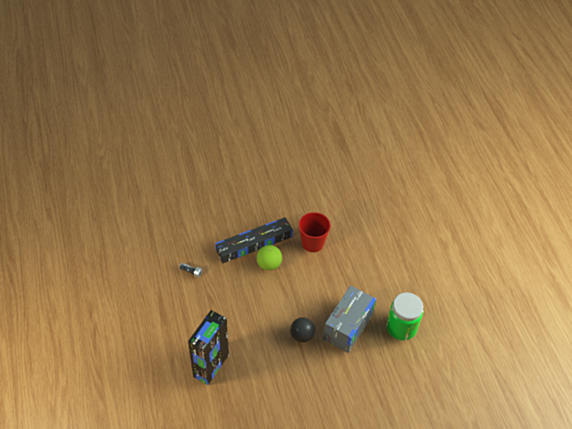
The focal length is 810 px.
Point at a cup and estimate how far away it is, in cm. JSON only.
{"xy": [314, 231], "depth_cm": 200.8}
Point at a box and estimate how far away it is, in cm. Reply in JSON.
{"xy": [254, 239], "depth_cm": 196.9}
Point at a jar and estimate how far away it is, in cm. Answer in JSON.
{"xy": [404, 316], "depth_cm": 177.2}
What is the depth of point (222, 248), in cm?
195.0
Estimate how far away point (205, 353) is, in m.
1.656
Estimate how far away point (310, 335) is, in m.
1.811
